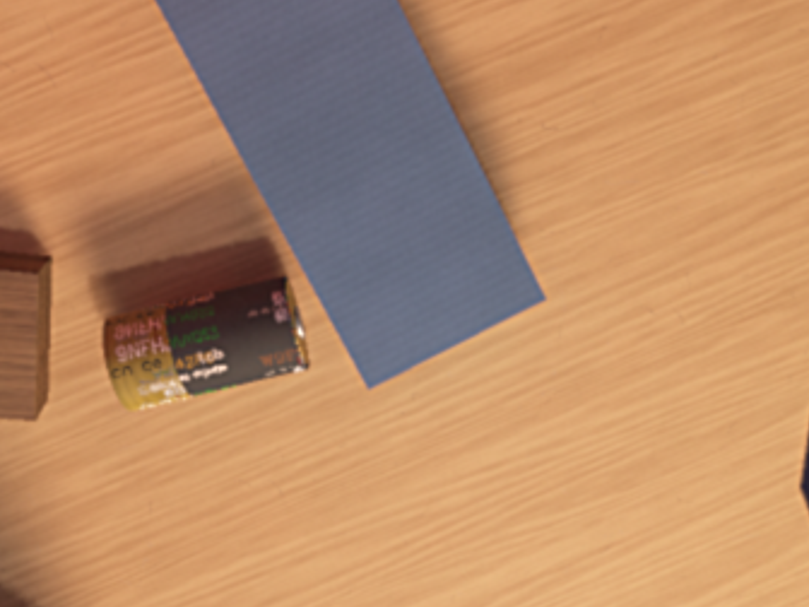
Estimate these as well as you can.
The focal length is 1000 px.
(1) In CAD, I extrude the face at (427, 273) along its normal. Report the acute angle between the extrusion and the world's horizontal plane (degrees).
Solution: 78 degrees
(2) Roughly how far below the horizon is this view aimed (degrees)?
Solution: 69 degrees
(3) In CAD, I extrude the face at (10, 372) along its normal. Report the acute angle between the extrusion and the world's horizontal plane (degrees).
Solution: 90 degrees
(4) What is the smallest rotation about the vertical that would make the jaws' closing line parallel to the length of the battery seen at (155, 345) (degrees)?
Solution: 10 degrees
